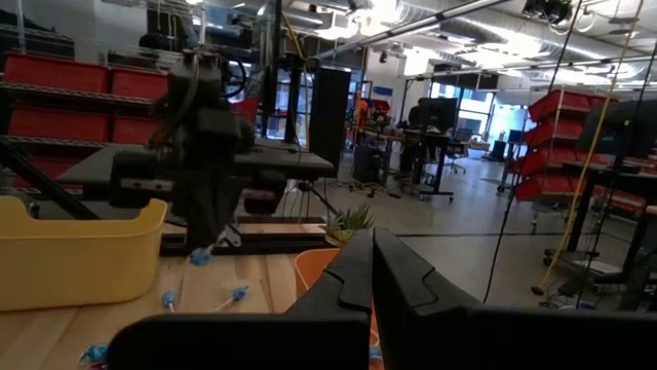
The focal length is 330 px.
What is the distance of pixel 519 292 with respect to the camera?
2.369 meters

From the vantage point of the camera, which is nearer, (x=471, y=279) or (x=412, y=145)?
(x=471, y=279)

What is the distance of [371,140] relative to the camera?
17.302 ft

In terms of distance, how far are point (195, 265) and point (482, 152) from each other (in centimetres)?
575.0

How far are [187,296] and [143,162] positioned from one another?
11.90 inches

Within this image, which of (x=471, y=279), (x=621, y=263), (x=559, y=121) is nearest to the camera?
(x=471, y=279)

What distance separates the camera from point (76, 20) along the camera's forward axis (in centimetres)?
393.6

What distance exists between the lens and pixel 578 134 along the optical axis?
11.174 feet

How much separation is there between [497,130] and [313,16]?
3.489 metres

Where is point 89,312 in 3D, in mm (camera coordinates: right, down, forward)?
(-350, 183, 481)

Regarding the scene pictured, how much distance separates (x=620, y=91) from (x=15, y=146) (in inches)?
262.11

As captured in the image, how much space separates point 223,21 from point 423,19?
113.45 inches

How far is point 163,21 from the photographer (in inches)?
178.83

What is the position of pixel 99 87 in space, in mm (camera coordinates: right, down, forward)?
(-1507, -642, 2155)

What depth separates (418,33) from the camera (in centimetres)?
544.8

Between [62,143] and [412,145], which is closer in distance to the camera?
[62,143]

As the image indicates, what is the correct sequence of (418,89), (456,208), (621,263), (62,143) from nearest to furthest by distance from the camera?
(62,143) → (621,263) → (456,208) → (418,89)

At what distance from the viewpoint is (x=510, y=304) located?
2.202 m

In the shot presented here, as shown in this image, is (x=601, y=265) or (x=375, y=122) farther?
(x=375, y=122)

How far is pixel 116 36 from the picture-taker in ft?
13.725

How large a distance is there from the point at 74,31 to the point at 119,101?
2692mm

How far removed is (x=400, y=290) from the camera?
0.068 m

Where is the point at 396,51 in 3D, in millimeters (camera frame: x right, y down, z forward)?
(1105, -2260, 5599)
